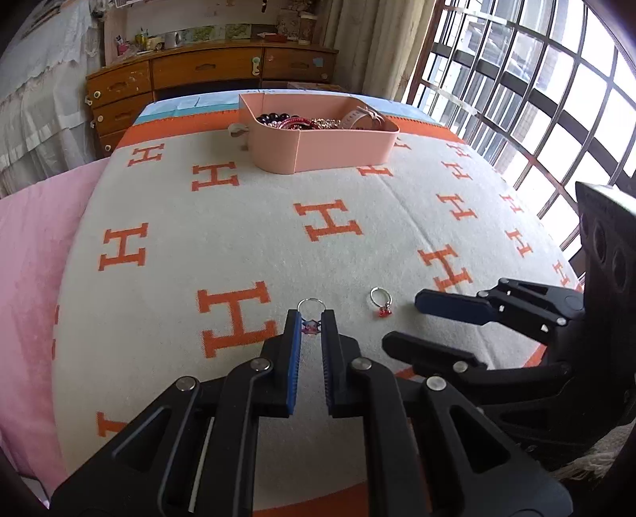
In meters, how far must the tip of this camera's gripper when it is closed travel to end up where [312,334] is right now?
0.020

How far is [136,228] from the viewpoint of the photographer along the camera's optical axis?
0.167 meters

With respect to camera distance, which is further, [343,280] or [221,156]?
[221,156]

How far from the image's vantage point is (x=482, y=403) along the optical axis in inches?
2.88

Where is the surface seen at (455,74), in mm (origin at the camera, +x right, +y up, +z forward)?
(542, 658, 622)

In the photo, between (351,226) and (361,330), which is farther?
(351,226)

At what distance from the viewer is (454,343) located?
0.149 m

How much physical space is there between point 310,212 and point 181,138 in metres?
0.212

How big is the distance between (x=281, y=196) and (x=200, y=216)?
2.90 inches

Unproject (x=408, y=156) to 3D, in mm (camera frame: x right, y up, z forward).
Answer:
(139, 133, 313)

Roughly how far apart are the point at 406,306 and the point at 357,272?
0.044 meters

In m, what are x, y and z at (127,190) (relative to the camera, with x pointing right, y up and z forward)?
(-0.190, 0.060, 0.193)

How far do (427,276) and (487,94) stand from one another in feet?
2.664

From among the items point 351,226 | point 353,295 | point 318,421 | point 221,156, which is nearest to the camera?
point 318,421

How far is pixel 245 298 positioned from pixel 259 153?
14.9 centimetres

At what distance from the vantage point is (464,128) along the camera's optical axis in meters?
0.667

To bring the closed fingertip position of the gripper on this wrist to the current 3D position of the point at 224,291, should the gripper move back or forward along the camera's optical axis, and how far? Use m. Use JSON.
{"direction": "forward", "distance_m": 0.019}

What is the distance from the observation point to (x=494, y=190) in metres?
0.321

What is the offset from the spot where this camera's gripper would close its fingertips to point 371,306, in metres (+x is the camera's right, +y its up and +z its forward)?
(0.041, -0.004, 0.029)

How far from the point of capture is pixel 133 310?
0.127 m

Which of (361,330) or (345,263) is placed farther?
(345,263)

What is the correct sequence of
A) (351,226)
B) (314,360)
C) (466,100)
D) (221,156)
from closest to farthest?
(314,360)
(351,226)
(221,156)
(466,100)

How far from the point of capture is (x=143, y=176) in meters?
0.209

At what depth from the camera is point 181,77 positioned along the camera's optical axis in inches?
29.41

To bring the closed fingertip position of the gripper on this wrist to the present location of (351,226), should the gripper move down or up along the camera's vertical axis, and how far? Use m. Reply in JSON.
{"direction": "up", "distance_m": 0.054}

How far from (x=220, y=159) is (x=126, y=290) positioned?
6.62 inches

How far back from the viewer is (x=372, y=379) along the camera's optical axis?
0.216 feet
